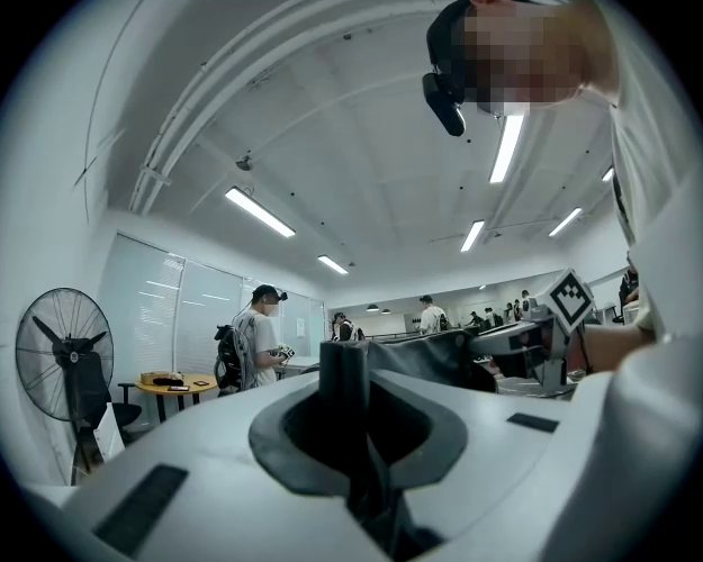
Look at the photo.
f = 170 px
Question: Between the spot at pixel (445, 277) and the spot at pixel (456, 204), which is nearer the lens?
Answer: The spot at pixel (456, 204).

Question: How far into the scene is the spot at pixel (291, 366), counting from the camera?
Answer: About 299 cm.

Question: How far does the spot at pixel (277, 184) lie from the point of view of this shot?
Answer: About 279 cm.

Question: Does the spot at pixel (278, 172) lie farther from the camera than the spot at pixel (240, 282)? (yes/no)
Answer: No.

Question: What's the distance to the spot at pixel (226, 286) from the camera position?
Answer: About 274 cm.

Question: Find the distance between the spot at pixel (277, 184) and the spot at pixel (291, 366).
Answer: About 350 cm.

